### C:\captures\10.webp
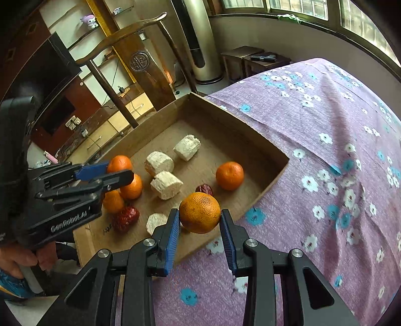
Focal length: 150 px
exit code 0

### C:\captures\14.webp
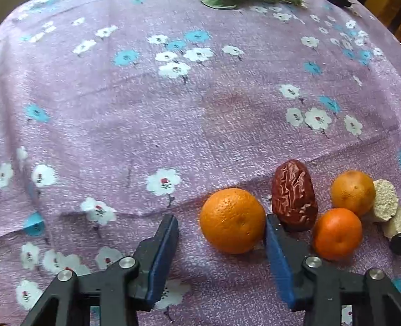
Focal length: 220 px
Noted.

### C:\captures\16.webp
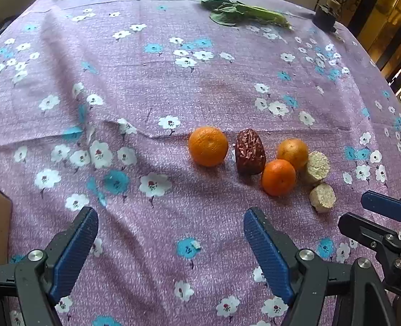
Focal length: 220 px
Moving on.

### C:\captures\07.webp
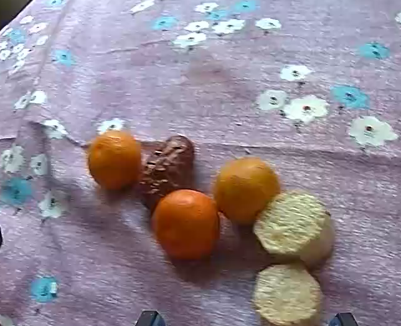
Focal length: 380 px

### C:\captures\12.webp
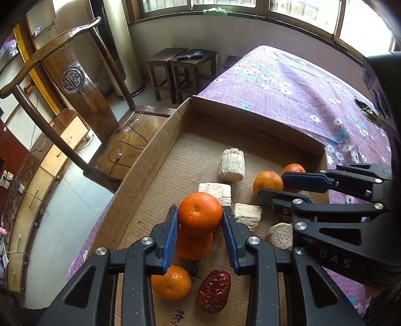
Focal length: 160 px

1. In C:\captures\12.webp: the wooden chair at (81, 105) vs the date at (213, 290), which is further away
the wooden chair
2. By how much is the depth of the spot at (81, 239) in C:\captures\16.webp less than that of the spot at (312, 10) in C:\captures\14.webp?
18.6 cm
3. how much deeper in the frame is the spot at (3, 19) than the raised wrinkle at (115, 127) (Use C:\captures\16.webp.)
50.8 cm
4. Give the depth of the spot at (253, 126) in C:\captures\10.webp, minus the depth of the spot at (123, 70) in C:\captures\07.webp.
-8.5 cm
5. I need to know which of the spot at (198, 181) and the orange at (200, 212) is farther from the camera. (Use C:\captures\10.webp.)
the spot at (198, 181)
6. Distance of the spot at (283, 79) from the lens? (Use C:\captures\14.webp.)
18.4 cm
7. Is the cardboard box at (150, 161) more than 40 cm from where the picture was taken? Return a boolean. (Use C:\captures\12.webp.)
false
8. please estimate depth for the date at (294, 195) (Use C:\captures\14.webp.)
11.5 cm
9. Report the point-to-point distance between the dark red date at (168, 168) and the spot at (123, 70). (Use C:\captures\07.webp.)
15.3 cm
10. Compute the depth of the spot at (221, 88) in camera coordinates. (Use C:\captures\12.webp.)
27.4 cm
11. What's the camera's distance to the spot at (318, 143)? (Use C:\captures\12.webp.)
16.3 cm
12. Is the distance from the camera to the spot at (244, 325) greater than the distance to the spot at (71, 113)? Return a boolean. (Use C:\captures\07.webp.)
false
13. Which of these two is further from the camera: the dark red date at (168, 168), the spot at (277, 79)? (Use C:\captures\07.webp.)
the spot at (277, 79)
